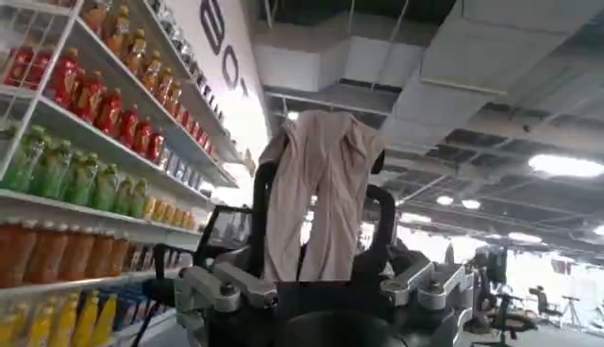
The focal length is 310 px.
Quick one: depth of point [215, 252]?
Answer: 43.1 inches.
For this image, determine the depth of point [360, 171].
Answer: 25.1 inches.
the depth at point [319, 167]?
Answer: 24.5 inches.
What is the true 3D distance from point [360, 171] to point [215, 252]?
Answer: 27.0 inches.
